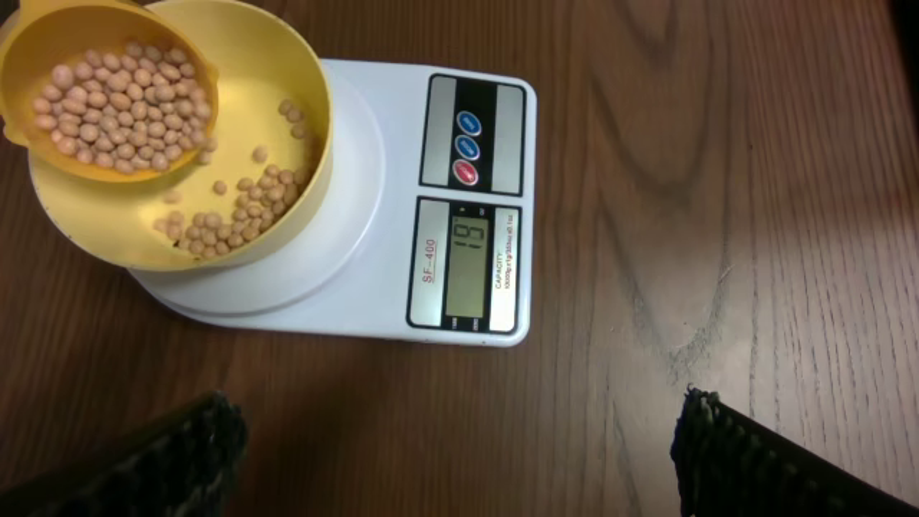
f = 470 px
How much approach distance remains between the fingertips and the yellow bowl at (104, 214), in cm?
Around 11.2 cm forward.

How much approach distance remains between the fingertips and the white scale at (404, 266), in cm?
Around 14.0 cm forward.

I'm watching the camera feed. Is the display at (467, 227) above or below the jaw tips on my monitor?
In the image, the display at (467, 227) is above the jaw tips.

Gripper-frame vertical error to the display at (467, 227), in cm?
You'd move 2.1 cm down.

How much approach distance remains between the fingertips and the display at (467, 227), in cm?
Around 15.6 cm forward.

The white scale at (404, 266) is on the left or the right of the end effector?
It's left for the white scale at (404, 266).

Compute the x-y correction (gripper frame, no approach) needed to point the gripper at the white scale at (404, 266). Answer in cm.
Go 2.9 cm left and 3.5 cm down.

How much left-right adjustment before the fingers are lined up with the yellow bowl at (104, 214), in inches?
About 5.9 in left, I think.

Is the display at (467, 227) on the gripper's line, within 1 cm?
no

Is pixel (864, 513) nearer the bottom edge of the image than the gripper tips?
Yes.

